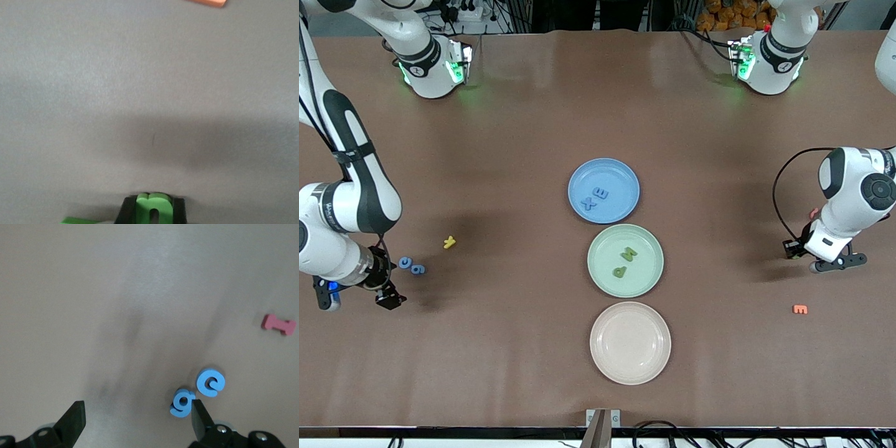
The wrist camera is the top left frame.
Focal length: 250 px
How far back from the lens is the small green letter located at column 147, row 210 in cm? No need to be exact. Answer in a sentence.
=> The camera is separated from the small green letter located at column 147, row 210 by 15 centimeters.
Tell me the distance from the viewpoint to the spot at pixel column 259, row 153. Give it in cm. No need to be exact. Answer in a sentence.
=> The range from the camera to the spot at pixel column 259, row 153 is 15 centimeters.
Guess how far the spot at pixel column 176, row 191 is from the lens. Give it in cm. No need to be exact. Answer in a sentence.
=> Looking through the camera, the spot at pixel column 176, row 191 is about 16 centimeters away.
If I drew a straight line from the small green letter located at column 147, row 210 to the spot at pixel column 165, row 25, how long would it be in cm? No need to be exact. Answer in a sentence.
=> As the crow flies, the small green letter located at column 147, row 210 to the spot at pixel column 165, row 25 is 12 centimeters.
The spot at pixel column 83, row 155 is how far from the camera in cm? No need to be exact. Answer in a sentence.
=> The spot at pixel column 83, row 155 lies at roughly 16 centimeters from the camera.
